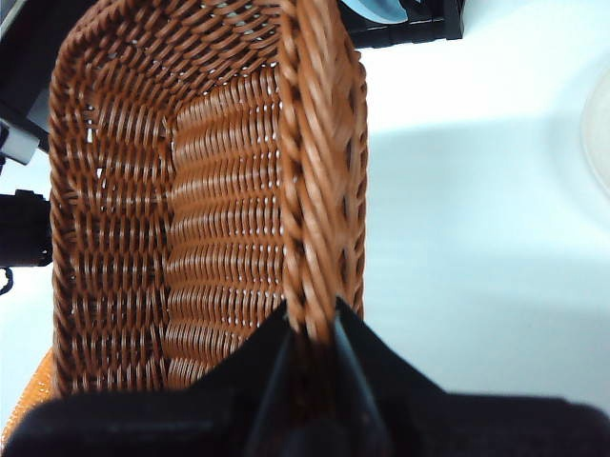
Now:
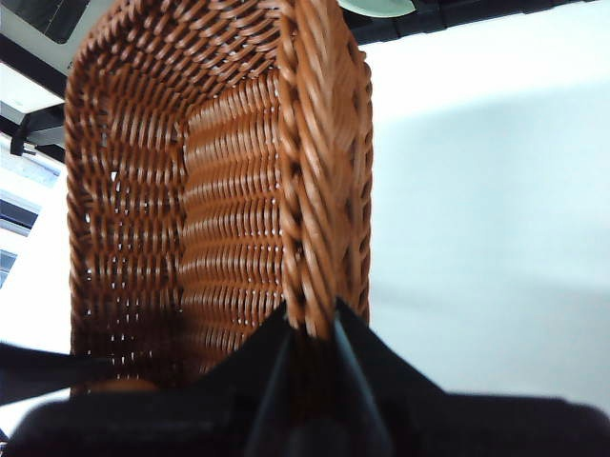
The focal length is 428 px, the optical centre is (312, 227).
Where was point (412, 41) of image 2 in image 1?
hidden
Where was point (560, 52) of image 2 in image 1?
[396, 81]
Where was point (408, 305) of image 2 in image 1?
hidden
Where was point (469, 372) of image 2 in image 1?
hidden
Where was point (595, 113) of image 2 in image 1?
[416, 128]
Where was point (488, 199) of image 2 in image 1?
hidden
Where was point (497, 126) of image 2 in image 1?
hidden
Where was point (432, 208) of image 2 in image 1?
hidden
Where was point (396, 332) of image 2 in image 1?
hidden
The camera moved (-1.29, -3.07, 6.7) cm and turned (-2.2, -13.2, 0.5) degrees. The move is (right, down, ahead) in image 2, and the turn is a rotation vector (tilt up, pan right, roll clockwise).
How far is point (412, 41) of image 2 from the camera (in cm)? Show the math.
In image 1: hidden, so can't triangulate
Depth by eye ≈ 46.0 cm
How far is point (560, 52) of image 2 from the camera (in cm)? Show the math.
In image 1: (396, 81)
Lens distortion: small
Corrected for the turn = (396, 81) rotated by (2.2, 13.2, -0.5) degrees = (506, 49)
Parallax in x = 506 − 560 = -54 px
Pixels from centre = 506 − 312 = 194 px
Depth = (focal length × move right − pixels from centre × move ahead) ÷ parallax = (428 × (-1.29) − 194 × 6.7) ÷ (-54) = (-552.12 − 1299.8) ÷ (-54) = -1851.92 ÷ (-54) = 34.3 cm
